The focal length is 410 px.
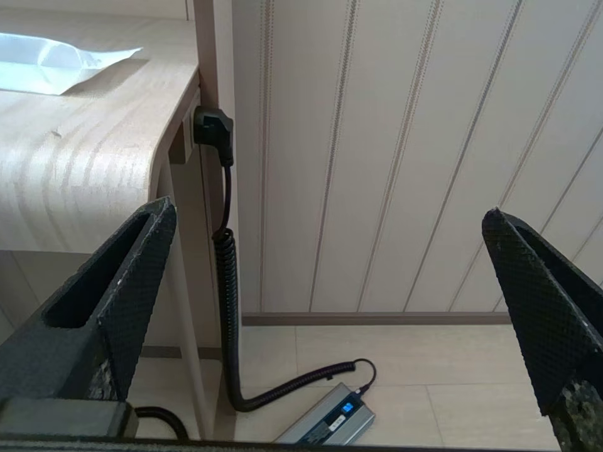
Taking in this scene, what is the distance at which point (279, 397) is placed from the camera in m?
0.880

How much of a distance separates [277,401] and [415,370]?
0.330 meters

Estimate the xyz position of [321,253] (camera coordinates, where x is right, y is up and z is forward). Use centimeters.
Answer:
(4.4, -5.9, 86.5)

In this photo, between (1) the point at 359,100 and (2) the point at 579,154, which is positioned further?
(2) the point at 579,154

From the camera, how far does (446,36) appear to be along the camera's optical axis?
0.568 metres

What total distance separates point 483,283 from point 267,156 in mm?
606

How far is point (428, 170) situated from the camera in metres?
0.727

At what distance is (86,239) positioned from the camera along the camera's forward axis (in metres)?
0.275

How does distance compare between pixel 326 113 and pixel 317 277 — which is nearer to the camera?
pixel 326 113

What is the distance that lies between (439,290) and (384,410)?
0.996 ft

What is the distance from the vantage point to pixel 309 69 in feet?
1.948

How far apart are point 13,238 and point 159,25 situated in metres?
0.299

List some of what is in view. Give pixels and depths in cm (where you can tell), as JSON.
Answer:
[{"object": "plug", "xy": [211, 129], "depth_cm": 38.2}, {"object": "grey power adapter", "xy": [329, 417], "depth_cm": 82.4}, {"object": "coiled black cable", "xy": [227, 277]}]

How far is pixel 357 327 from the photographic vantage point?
1026 millimetres

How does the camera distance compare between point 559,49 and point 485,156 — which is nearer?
point 559,49

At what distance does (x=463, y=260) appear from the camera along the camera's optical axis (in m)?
0.893

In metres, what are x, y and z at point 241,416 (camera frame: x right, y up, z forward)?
(-0.128, -0.406, 0.852)

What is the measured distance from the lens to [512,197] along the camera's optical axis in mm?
773
